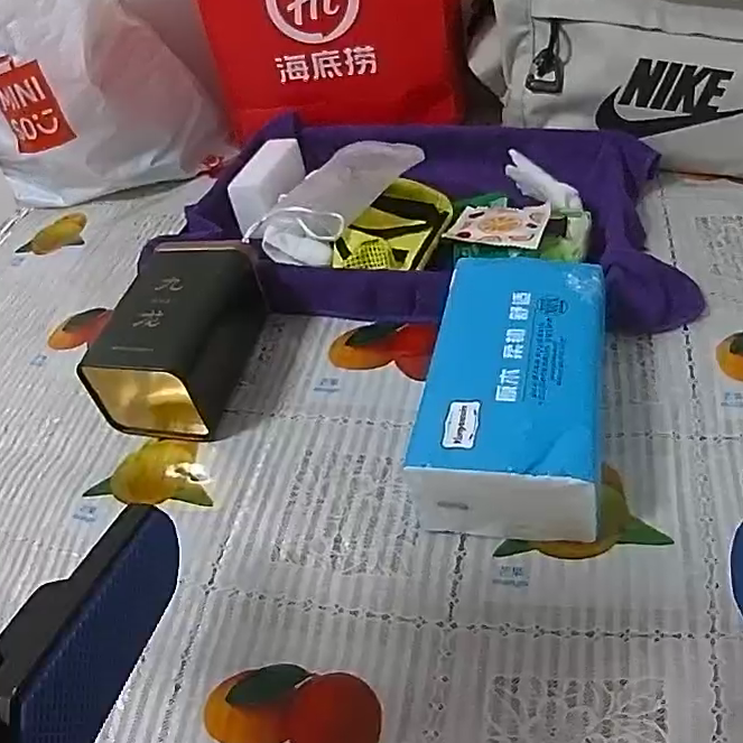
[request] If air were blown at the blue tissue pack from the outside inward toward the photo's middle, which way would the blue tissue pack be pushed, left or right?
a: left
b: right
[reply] a: left
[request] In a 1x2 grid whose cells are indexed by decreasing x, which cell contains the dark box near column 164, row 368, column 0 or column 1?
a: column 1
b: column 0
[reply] a: column 1
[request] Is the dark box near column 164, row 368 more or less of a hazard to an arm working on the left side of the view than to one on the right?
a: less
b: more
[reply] b: more
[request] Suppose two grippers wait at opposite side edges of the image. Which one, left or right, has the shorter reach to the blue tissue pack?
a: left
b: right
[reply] b: right
